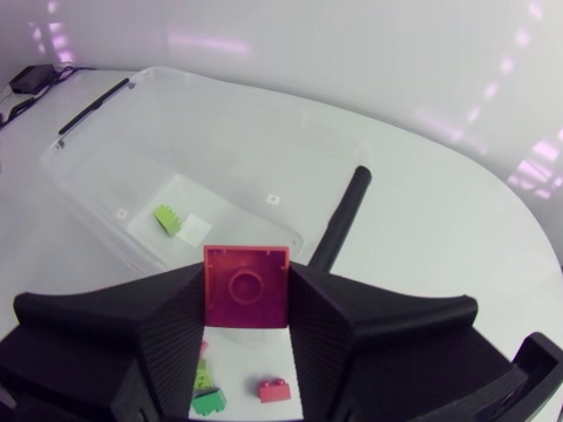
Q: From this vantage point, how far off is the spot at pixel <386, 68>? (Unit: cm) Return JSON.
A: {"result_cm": 42.3}
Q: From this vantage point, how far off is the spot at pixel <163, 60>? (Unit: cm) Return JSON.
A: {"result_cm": 53.9}
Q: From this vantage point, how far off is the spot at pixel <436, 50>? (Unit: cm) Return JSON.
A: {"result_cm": 35.3}
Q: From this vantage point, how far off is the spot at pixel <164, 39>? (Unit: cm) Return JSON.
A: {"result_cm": 48.4}
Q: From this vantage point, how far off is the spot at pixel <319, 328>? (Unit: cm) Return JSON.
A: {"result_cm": 6.2}
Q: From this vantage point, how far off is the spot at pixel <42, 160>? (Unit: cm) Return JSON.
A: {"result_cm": 18.0}
